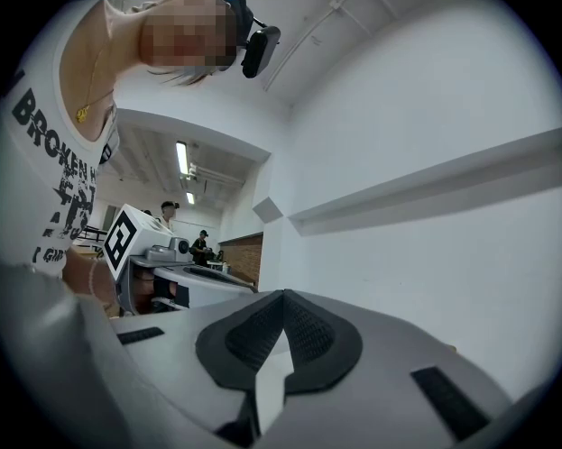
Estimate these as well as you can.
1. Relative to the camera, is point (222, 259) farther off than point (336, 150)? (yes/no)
yes
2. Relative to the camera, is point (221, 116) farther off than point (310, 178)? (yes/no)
yes
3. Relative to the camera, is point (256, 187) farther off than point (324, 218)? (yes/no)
yes
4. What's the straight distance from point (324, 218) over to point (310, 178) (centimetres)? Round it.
33
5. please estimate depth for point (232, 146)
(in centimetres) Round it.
133
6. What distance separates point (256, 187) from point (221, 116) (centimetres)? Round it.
90
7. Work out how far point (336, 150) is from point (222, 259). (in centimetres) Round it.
571
